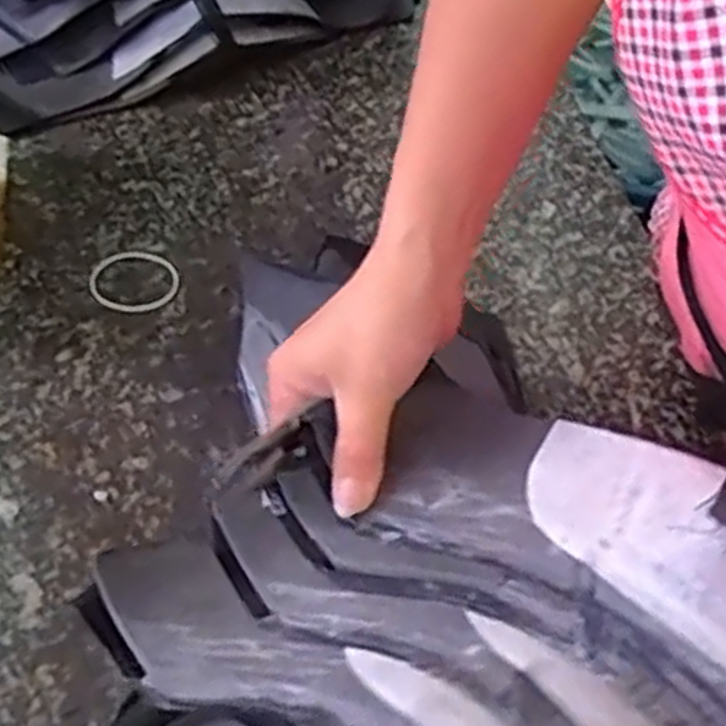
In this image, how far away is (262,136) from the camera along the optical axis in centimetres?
58.7

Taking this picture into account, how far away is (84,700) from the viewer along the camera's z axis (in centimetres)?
41.7

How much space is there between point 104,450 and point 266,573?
0.509 ft

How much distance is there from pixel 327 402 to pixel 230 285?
0.174 meters

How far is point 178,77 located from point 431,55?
0.930ft

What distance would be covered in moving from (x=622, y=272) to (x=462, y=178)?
199 mm

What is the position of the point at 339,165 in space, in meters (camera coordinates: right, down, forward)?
(-0.015, -0.128, 0.573)

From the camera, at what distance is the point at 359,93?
0.603 m

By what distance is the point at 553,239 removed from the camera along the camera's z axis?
1.754 feet

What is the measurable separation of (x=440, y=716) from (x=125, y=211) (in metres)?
0.367

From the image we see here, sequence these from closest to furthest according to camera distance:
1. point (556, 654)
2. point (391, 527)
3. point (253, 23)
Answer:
point (556, 654)
point (391, 527)
point (253, 23)

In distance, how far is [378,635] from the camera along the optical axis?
33.2 centimetres

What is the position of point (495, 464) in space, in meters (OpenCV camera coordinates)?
(0.054, 0.039, 0.372)

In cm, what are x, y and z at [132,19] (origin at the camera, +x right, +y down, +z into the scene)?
(-15.4, -22.9, 58.2)

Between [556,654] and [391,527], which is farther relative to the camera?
[391,527]

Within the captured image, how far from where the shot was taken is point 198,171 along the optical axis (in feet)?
1.879

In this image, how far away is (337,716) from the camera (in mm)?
311

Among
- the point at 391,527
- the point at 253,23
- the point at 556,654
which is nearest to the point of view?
the point at 556,654

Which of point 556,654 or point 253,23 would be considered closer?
point 556,654

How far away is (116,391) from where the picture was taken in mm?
494

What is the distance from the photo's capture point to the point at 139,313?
1.707 feet

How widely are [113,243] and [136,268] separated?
26 millimetres

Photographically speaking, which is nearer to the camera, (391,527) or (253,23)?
(391,527)
